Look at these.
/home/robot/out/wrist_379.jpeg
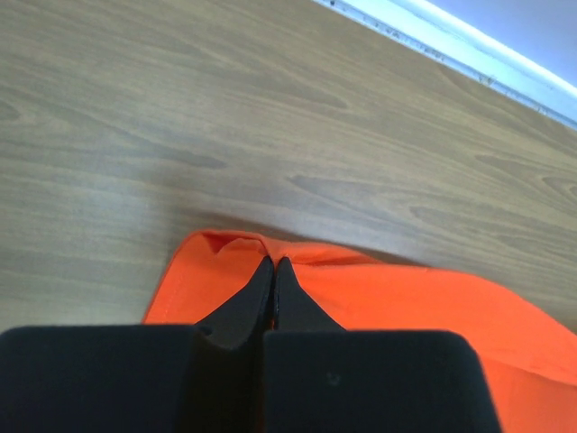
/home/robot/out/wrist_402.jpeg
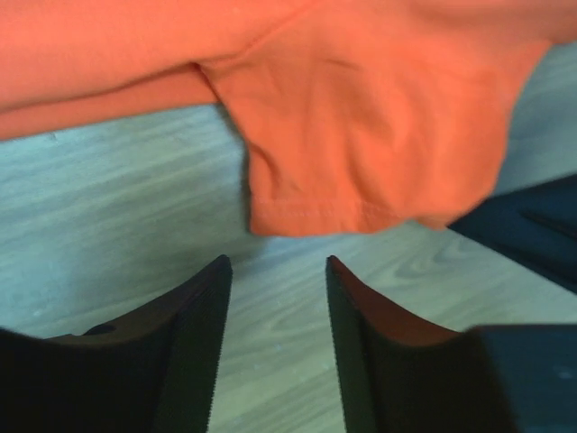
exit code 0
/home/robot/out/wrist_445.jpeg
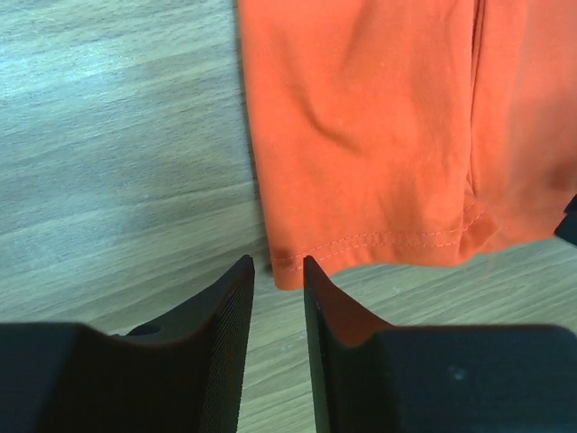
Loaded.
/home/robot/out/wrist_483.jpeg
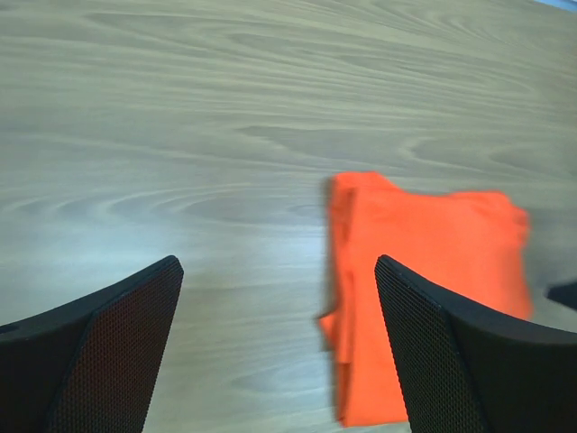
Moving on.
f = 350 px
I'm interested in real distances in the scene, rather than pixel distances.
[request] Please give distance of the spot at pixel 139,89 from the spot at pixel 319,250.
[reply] approximately 8.5 inches
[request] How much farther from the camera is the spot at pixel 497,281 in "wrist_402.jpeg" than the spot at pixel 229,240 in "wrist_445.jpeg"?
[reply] 3.8 inches
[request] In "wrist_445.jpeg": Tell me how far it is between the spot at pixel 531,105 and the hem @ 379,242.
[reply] approximately 4.2 inches
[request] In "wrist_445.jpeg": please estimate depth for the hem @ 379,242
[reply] approximately 7.0 inches
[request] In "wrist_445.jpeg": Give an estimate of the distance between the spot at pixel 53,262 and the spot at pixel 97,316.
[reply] approximately 1.2 inches
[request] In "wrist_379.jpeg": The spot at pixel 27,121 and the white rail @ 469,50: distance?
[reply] approximately 15.0 inches
